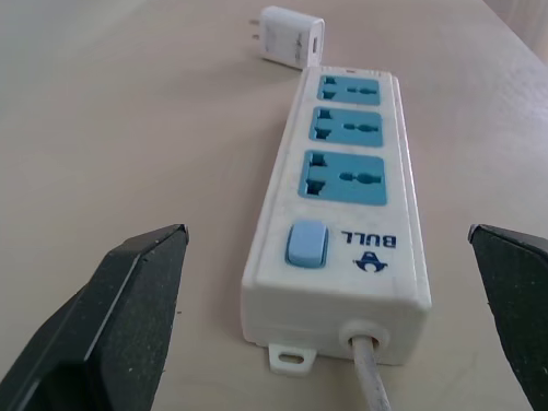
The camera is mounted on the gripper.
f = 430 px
Kindly provide the distance between the power strip near (338, 227) and the blue switch button near (306, 244). (in centimetres) -> ~1.6 centimetres
Kindly provide the distance between pixel (398, 306) and pixel (411, 289). (in centimetres) -> ~0.7 centimetres
Kindly provide the distance between pixel (225, 243) and pixel (141, 24). (in centimetres) -> ~31.1 centimetres
Kindly provide the distance between pixel (276, 70) and pixel (317, 54). (in centimetres) -> ~3.4 centimetres
Let me know the depth of the blue switch button near (306, 244). (in centimetres) -> ~13.4 centimetres
Estimate the distance from the camera to the power strip near (338, 227). (in centimetres) -> ~14.4 centimetres
